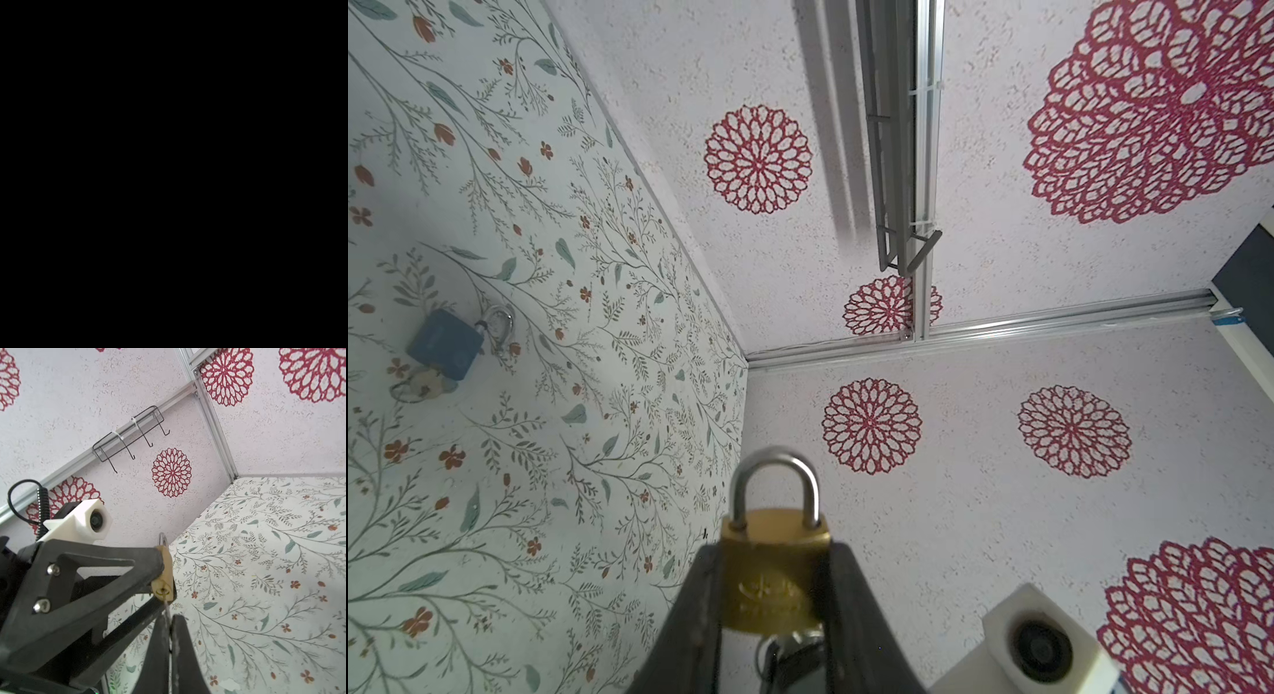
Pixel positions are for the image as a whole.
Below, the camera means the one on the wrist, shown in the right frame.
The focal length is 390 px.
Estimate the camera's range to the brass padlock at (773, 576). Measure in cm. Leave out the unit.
7.5
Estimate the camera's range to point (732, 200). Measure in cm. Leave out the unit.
65.6
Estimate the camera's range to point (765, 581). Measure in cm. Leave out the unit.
7.5
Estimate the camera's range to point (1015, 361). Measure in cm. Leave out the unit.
84.1
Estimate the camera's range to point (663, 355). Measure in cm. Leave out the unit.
56.1
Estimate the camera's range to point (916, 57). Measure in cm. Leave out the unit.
46.7
